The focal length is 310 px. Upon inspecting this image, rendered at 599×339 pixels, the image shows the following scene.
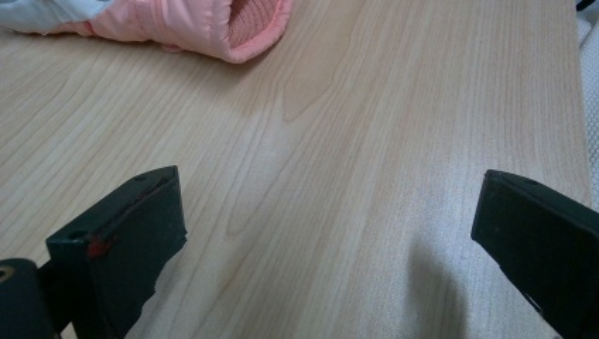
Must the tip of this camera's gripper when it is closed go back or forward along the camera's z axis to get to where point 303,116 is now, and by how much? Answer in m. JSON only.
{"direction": "forward", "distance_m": 0.032}

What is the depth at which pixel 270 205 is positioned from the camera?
0.122 metres

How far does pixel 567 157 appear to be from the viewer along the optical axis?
125 millimetres

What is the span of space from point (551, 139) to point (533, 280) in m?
0.089

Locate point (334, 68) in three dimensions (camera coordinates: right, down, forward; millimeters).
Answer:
(19, -53, 160)

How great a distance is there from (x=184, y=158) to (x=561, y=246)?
0.130m

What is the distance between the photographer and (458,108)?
14.2 centimetres

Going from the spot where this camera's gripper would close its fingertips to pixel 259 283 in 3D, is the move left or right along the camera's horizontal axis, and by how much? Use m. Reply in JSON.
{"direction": "left", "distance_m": 0.024}

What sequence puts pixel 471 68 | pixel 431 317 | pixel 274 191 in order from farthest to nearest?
pixel 471 68, pixel 274 191, pixel 431 317

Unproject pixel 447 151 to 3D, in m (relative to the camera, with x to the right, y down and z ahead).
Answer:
(0.064, -0.007, 0.130)

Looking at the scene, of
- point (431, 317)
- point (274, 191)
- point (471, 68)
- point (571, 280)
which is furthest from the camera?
point (471, 68)

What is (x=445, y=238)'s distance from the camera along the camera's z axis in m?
0.111

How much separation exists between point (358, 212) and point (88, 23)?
7.24 inches

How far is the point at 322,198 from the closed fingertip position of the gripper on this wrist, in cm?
1.1

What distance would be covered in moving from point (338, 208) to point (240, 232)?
3.9 centimetres

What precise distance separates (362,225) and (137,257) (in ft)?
0.252

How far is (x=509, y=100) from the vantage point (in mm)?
142

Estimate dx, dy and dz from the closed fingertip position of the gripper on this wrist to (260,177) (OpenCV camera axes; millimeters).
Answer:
(-26, -3, 17)

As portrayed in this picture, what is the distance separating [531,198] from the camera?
0.230ft

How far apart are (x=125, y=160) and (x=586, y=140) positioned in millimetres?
202

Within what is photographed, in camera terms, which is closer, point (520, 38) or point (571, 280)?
point (571, 280)

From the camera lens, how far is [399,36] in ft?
0.560

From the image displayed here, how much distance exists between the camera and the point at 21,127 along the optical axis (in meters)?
0.153

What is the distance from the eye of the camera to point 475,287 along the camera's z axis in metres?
0.102

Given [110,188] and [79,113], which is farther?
[79,113]

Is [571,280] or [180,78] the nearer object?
[571,280]

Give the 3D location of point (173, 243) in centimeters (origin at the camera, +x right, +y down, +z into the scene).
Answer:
(-3.4, 2.0, 8.3)
